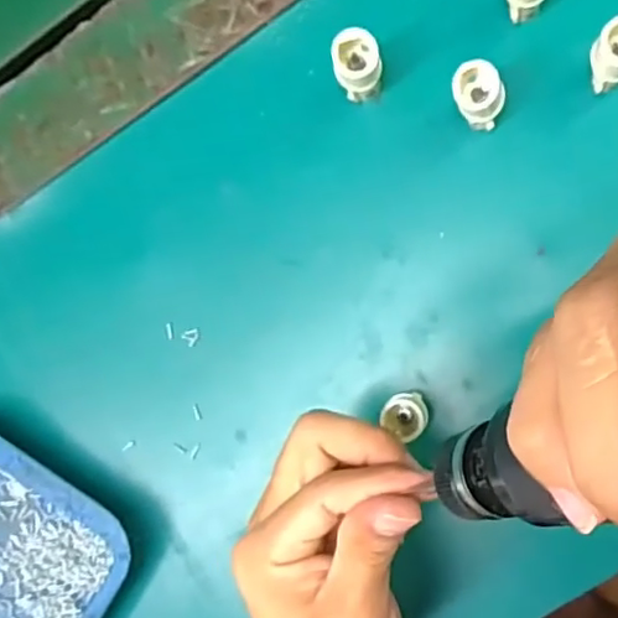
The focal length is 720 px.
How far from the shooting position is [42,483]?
352 mm

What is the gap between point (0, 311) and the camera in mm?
385

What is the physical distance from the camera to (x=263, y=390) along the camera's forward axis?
0.359 metres

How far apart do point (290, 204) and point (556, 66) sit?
13.9 cm

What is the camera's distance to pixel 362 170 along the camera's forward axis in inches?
13.84

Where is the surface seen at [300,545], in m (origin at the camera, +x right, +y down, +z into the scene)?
(-0.003, 0.084, 0.247)

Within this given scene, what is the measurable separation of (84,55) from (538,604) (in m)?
0.344

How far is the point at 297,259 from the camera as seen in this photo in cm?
35.9

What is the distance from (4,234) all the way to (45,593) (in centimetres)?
17.8

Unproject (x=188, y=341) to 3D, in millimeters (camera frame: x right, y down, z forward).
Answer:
(-56, 18, 366)

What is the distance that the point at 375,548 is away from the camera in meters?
0.233

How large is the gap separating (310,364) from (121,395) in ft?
0.311

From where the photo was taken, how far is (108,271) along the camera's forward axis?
1.226 ft

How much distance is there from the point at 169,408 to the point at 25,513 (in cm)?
9.1

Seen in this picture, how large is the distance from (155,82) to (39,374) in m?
0.152

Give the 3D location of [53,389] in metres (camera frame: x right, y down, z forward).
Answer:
(-0.124, 0.043, 0.380)

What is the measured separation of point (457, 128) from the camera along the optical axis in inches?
13.42

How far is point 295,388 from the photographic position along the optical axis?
35.6 centimetres
